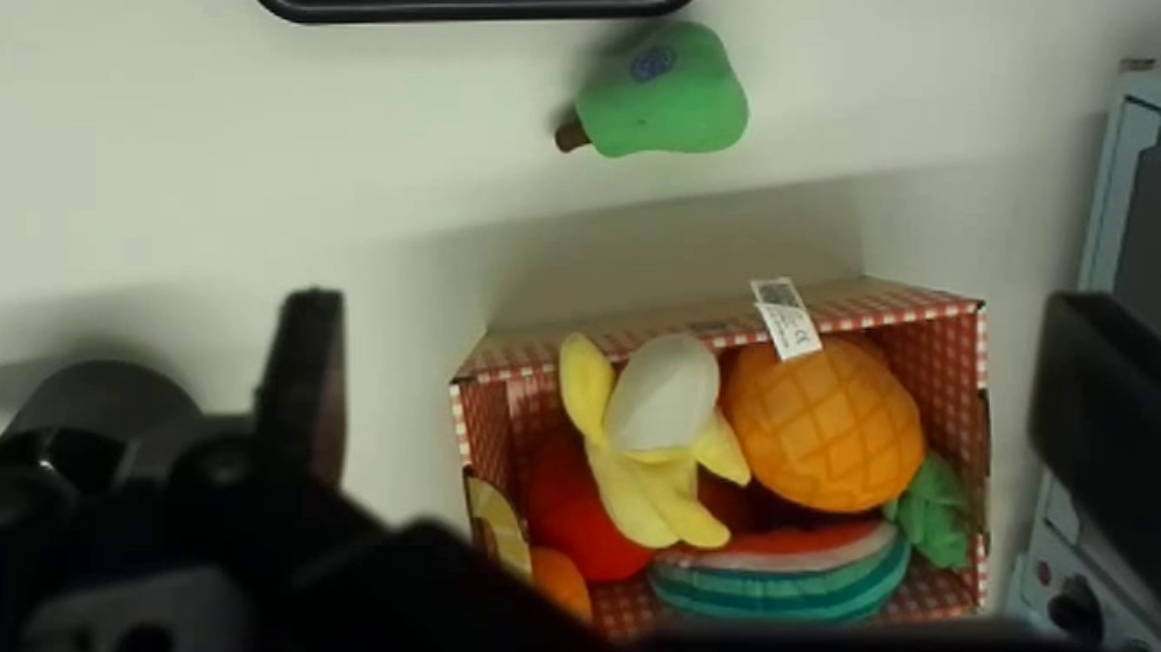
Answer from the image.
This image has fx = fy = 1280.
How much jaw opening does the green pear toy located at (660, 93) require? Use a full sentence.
For the green pear toy located at (660, 93), the width is 83 millimetres.
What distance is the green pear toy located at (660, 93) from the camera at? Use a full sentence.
The camera depth at the green pear toy located at (660, 93) is 636 millimetres.
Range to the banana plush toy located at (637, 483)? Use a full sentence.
The estimated depth of the banana plush toy located at (637, 483) from the camera is 614 millimetres.
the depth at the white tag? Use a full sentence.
Looking through the camera, the white tag is about 614 millimetres away.
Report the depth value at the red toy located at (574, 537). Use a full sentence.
The red toy located at (574, 537) is at a depth of 666 millimetres.
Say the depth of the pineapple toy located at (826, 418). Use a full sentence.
The camera depth at the pineapple toy located at (826, 418) is 616 millimetres.
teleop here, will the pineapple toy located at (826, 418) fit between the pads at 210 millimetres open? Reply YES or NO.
YES
